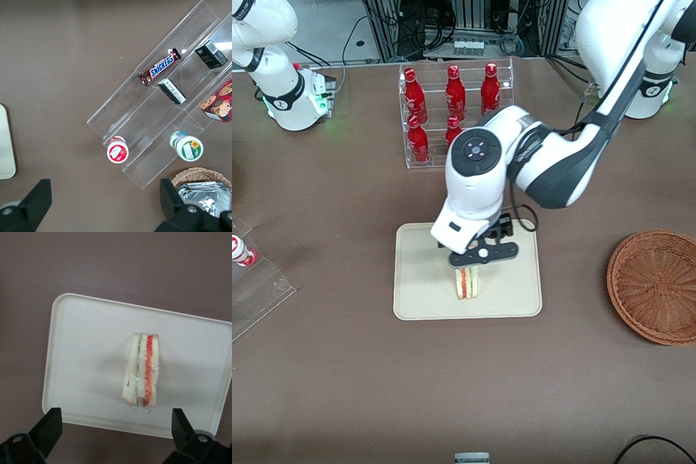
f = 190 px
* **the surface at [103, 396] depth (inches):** 15.6
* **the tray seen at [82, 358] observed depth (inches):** 15.3
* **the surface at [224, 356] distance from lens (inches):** 14.4
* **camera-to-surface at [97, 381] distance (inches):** 15.5
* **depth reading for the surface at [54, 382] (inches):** 15.7
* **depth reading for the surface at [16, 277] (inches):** 14.8
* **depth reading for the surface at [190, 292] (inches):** 14.0
